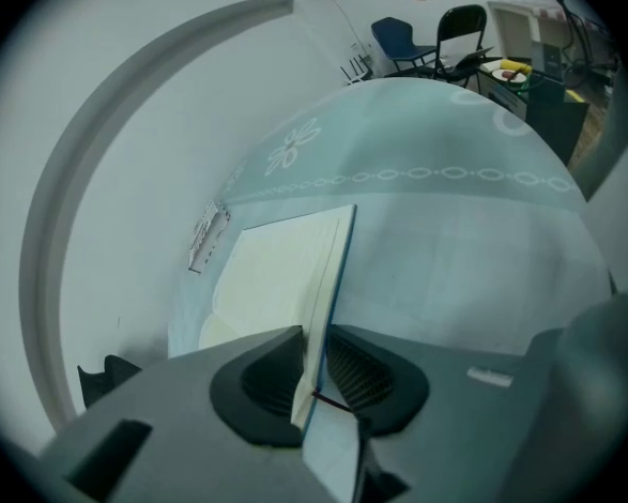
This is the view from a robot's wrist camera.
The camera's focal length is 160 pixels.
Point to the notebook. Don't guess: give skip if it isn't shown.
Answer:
column 274, row 277
